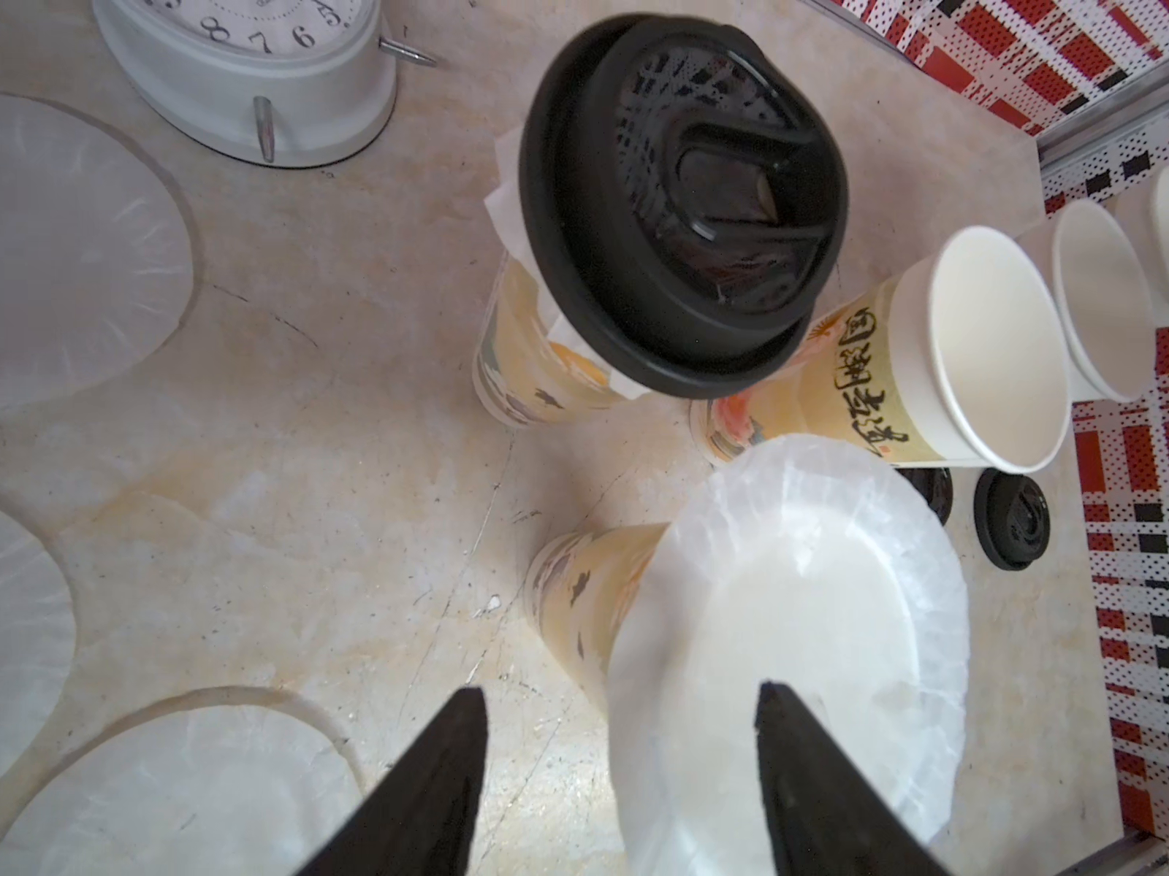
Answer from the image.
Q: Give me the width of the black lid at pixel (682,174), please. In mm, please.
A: roughly 85 millimetres
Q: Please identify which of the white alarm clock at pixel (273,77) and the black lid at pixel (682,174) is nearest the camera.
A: the black lid
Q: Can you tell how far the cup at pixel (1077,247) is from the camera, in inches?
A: roughly 9.2 inches
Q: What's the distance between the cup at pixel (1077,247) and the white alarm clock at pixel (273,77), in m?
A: roughly 0.364 metres
